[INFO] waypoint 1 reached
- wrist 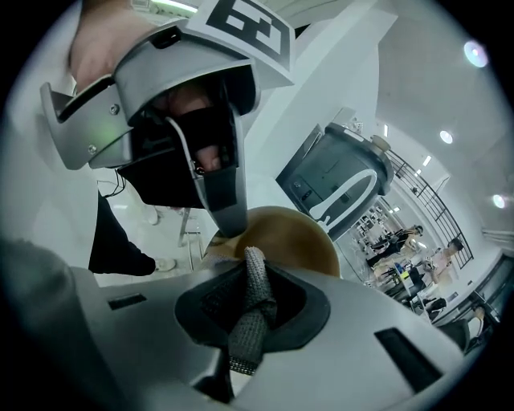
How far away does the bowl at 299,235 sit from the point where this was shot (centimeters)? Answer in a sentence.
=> The camera is 12.4 centimeters from the bowl at 299,235.
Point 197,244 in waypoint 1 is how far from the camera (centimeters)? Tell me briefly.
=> 92.6 centimeters.
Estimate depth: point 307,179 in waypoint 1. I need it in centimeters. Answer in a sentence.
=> It's about 77.2 centimeters away.
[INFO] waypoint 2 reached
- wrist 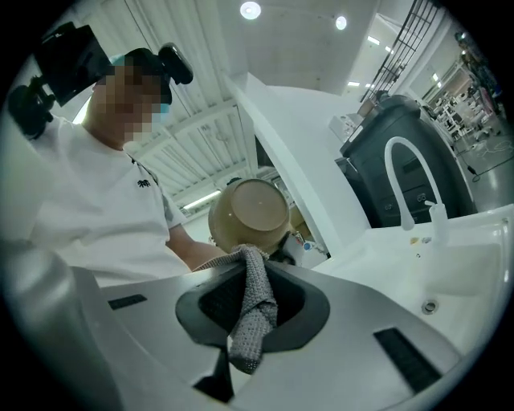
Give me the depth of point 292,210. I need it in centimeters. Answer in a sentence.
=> It's 176.8 centimeters away.
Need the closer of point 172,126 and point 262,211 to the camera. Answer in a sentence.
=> Point 262,211 is closer.
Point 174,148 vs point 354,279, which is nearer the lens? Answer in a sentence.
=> Point 354,279 sits closer.
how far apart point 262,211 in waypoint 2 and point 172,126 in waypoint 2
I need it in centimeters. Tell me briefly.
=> Looks like 204.8 centimeters.
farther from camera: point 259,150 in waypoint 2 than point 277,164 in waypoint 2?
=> Yes
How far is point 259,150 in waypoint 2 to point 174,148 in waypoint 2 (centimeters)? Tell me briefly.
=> Looks like 164.4 centimeters.
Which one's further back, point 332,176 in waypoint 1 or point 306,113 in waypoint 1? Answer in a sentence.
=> Point 332,176 in waypoint 1 is more distant.
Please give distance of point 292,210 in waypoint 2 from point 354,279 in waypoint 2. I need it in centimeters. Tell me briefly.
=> Somewhere around 142.6 centimeters.
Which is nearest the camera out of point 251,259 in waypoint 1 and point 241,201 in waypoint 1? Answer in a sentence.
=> Point 251,259 in waypoint 1 is closest.
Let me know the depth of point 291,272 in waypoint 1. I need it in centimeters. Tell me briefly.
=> Depth: 6.2 centimeters.
